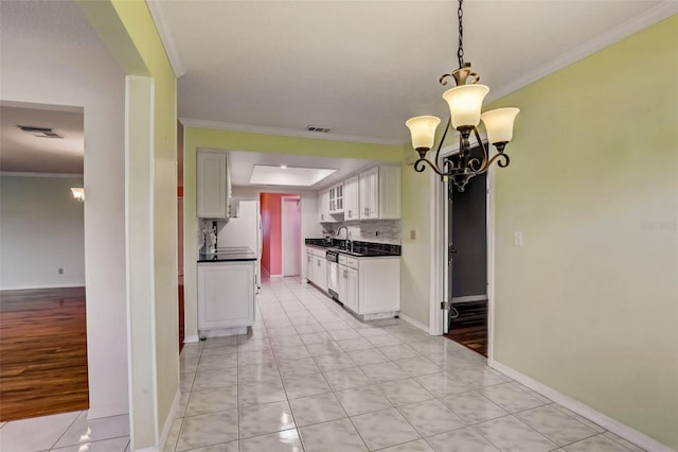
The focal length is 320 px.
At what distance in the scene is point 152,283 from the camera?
1686 mm

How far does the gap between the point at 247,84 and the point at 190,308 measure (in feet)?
8.02

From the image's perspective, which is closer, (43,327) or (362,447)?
(362,447)

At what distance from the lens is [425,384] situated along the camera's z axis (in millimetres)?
2553

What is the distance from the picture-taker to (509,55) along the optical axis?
2.18 meters

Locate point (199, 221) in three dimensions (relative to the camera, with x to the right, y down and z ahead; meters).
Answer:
(-1.83, -0.06, 4.20)

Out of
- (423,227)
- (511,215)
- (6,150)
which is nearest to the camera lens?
(511,215)

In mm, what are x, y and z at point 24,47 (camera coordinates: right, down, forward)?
(-1910, -1085, 1938)

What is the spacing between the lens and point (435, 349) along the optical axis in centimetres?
328

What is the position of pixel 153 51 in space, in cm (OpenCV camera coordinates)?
(-100, -93, 171)

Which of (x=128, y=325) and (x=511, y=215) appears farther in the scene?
(x=511, y=215)

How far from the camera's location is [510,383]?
2.56m

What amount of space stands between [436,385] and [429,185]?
2119 mm

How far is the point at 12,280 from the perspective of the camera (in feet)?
20.9

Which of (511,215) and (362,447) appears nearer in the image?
(362,447)

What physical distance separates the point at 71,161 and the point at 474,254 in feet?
23.2

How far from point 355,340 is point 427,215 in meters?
1.65

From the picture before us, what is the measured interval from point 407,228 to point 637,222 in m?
2.56

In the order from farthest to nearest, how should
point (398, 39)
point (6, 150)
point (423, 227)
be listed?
point (6, 150)
point (423, 227)
point (398, 39)

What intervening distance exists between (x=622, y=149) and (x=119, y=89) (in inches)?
126

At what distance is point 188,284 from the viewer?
3535 millimetres

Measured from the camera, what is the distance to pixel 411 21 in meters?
1.81

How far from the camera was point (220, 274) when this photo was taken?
3.68 meters
